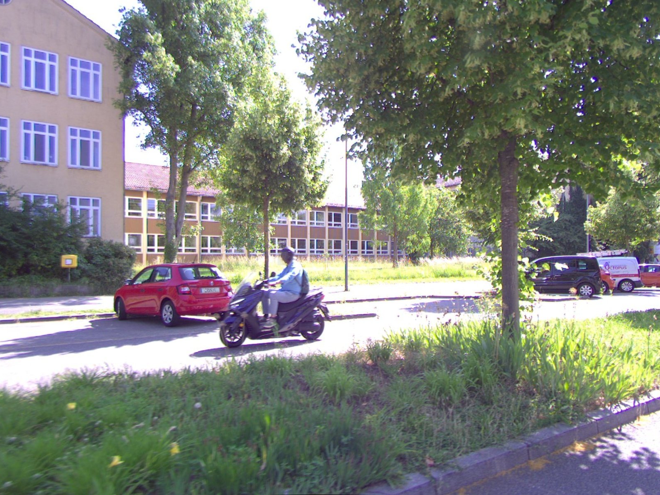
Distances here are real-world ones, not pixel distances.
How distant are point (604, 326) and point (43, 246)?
59.0 ft

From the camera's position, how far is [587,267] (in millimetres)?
17667

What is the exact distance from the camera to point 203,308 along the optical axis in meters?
9.47

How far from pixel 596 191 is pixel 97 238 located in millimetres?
19178

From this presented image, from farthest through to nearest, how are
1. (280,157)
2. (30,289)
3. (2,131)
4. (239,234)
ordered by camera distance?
(239,234) → (2,131) → (30,289) → (280,157)

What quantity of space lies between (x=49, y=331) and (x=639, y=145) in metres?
11.0

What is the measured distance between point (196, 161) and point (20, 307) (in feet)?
40.8

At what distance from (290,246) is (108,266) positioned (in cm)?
3507

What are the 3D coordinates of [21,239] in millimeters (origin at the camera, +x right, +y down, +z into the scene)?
(-11710, -278, 15159)

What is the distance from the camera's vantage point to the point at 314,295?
7.45 meters

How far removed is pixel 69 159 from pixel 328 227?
36.1 m

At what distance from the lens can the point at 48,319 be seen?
10.9 m

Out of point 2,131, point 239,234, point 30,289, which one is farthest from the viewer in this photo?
point 239,234

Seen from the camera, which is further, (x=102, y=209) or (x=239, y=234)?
(x=239, y=234)

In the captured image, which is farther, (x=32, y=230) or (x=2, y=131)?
(x=2, y=131)

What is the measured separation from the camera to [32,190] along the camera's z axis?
20.3m

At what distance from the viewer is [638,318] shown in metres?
8.32

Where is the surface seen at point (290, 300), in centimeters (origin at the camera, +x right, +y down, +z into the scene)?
(-74, 97, 762)

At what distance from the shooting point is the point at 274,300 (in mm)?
7082

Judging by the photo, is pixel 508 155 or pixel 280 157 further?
pixel 280 157

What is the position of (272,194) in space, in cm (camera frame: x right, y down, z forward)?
(-162, -142, 1138)

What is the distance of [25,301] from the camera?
13.6 metres

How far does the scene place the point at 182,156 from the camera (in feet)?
80.0
